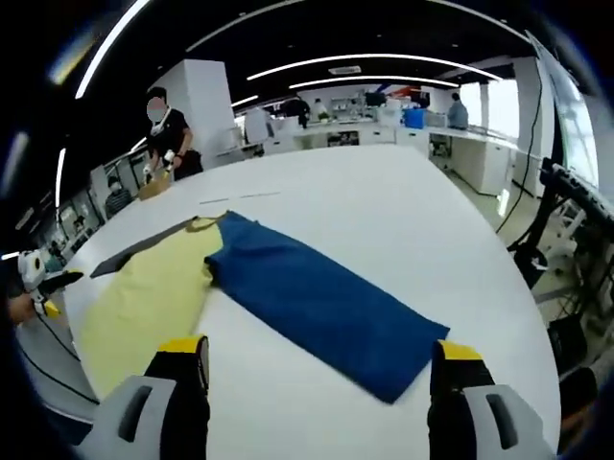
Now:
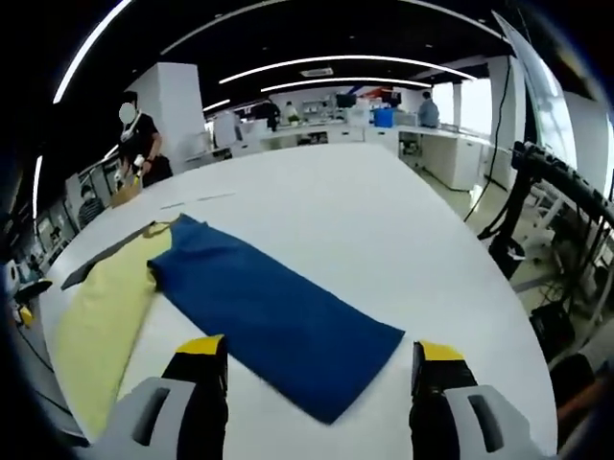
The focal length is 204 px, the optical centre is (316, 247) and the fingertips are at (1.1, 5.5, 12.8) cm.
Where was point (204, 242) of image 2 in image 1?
[259, 241]
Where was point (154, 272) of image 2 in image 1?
[212, 268]
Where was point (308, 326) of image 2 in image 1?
[366, 320]
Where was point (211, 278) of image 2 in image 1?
[271, 276]
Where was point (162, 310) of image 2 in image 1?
[220, 305]
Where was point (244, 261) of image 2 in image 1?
[304, 260]
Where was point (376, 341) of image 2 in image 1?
[425, 335]
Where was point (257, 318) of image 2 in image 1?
[320, 313]
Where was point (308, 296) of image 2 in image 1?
[363, 294]
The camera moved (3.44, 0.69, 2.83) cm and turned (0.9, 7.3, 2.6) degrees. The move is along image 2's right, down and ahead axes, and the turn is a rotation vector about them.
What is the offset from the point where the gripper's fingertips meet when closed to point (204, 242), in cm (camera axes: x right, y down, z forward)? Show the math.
In image 1: (259, 241)
Lens distortion: too large to triangulate
Estimated depth ≈ 26.9 cm
Right of the camera ≈ -16.5 cm
Down from the camera ≈ -0.7 cm
From the fingertips = (right, down, depth) - fingertips = (-16.5, -0.7, 26.9) - (1.1, 5.5, 12.8) = (-17.6, -6.2, 14.1) cm
Would closing now pinch that exact spot? no
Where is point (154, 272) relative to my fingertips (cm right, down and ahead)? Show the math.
In image 1: (212, 268)
Lens distortion: too large to triangulate
Estimated depth ≈ 19.8 cm
Right of the camera ≈ -20.6 cm
Down from the camera ≈ 3.2 cm
From the fingertips = (right, down, depth) - fingertips = (-20.6, 3.2, 19.8) - (1.1, 5.5, 12.8) = (-21.7, -2.3, 7.0) cm
Would closing now pinch that exact spot? no
